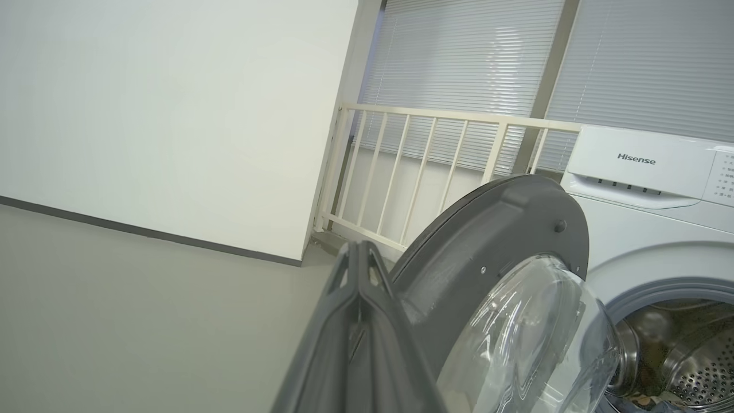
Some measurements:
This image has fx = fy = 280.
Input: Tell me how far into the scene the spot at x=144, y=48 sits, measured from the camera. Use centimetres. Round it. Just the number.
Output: 125
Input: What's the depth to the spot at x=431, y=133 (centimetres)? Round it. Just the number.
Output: 163
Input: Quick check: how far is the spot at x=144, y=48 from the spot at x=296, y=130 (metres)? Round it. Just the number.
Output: 0.78
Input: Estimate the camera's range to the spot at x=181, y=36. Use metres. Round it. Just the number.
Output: 1.26
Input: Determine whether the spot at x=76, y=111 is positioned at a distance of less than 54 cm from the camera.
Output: no
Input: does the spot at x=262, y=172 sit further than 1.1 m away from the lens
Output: yes
